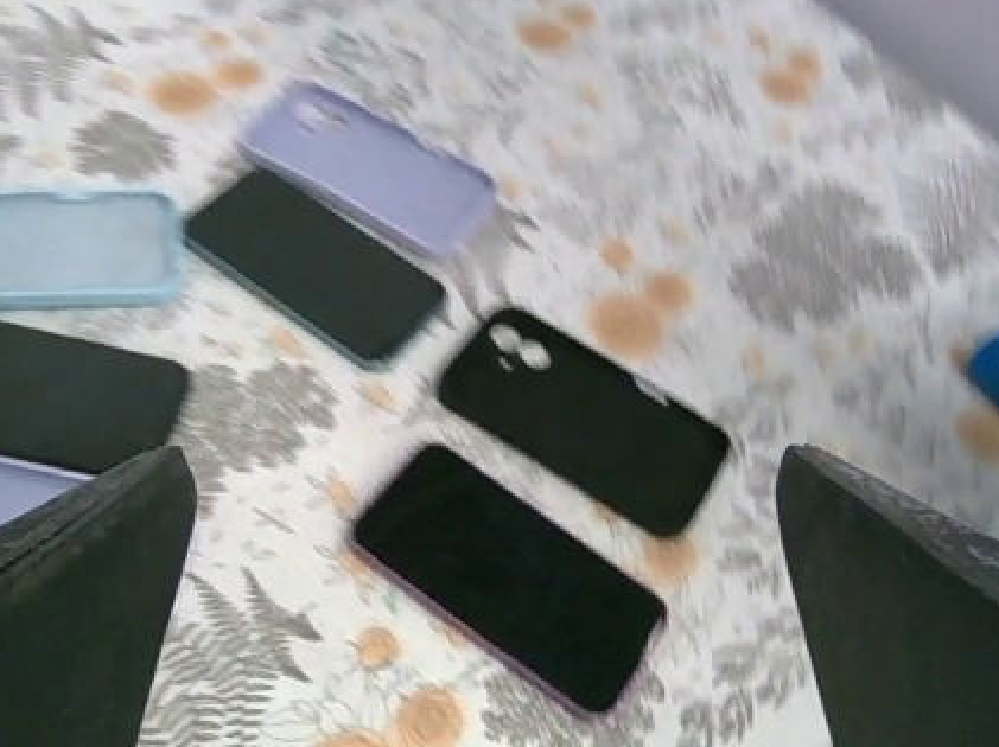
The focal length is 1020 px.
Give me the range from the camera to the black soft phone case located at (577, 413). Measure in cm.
Around 54.5 centimeters.
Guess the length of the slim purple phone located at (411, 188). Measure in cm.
It's about 15.5 centimeters long.
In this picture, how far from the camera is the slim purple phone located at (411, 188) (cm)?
It's about 62.4 centimeters away.
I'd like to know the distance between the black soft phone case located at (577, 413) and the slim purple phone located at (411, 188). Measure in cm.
approx 18.1 centimeters
